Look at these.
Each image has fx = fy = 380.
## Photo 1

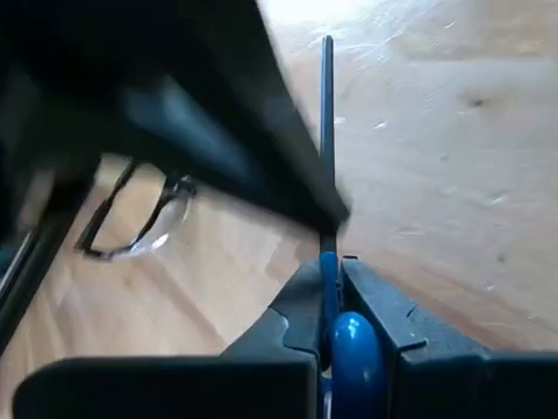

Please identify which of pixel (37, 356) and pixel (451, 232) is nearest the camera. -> pixel (451, 232)
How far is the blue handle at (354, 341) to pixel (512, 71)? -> approximately 151 mm
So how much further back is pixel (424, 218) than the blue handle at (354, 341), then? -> approximately 95 mm
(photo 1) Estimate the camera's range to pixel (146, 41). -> approximately 79 mm
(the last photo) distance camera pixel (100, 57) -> approximately 88 mm
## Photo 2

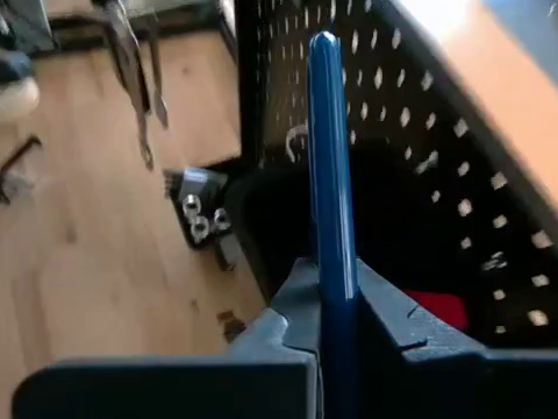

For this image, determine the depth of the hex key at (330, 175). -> approximately 87 mm
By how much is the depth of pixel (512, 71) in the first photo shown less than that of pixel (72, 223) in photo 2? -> 373 mm
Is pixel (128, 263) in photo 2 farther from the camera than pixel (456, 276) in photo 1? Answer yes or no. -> yes
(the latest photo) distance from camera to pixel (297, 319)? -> approximately 69 mm
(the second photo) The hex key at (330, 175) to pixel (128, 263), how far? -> approximately 489 mm
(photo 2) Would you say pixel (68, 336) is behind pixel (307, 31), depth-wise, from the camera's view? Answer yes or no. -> yes
